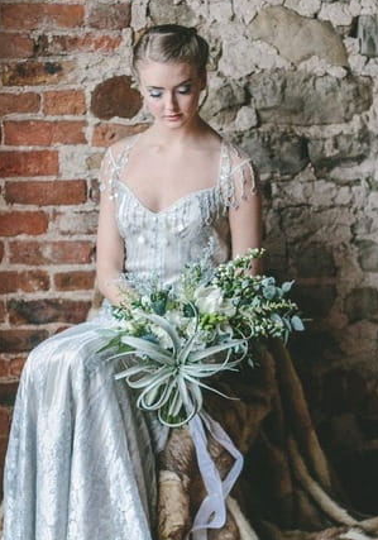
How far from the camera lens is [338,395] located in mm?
3572

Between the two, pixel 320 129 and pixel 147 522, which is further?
pixel 320 129

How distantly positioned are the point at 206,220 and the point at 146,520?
877 millimetres

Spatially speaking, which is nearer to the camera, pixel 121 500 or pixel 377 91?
pixel 121 500

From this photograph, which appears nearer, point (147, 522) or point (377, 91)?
point (147, 522)

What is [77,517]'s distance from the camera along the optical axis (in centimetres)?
282

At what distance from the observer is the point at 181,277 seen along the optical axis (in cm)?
313

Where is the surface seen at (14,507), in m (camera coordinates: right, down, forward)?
(-0.47, 0.64, 2.91)

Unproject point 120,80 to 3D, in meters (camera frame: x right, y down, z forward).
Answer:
(-0.22, -0.60, 3.33)

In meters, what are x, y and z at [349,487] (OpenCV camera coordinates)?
(0.53, 0.72, 3.61)

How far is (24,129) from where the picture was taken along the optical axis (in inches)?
131

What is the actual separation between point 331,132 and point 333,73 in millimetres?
187

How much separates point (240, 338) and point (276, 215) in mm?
619

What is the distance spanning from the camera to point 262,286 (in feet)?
9.65

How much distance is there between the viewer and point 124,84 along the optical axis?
3.34 meters

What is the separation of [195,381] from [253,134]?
0.93 meters

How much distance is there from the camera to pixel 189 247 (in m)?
3.15

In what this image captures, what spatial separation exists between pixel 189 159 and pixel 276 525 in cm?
110

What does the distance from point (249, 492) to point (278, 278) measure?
2.38ft

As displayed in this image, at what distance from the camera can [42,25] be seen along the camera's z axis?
3.28 metres

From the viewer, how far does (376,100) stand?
3463 millimetres
